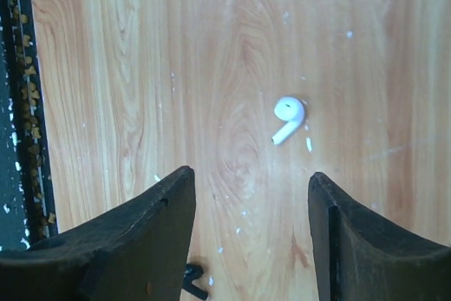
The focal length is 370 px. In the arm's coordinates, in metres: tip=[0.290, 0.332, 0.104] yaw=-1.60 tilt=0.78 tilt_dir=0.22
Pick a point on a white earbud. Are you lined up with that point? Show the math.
White earbud: pixel (290, 108)
Spot straight below the gripper: (292, 143)
Gap right in the picture ≈ 0.000 m
Gap up in the picture ≈ 0.022 m
Picture right, in the arm's axes = (cos(yaw), sin(yaw)) = (cos(-1.60), sin(-1.60)) = (-0.029, -1.000)
Picture up, in the arm's axes = (-sin(yaw), cos(yaw)) = (1.000, -0.029)
Move = gap right × picture right + gap up × picture up = 0.000 × (-0.029, -1.000) + 0.022 × (1.000, -0.029) = (0.022, -0.001) m
New position = tip + move = (0.290, 0.332) + (0.022, -0.001) = (0.312, 0.331) m
Distance to move = √(0.022² + (-0.001)²) = 0.022 m
Lined up (within 0.02 m)? 0.022 ≥ 0.02, so no
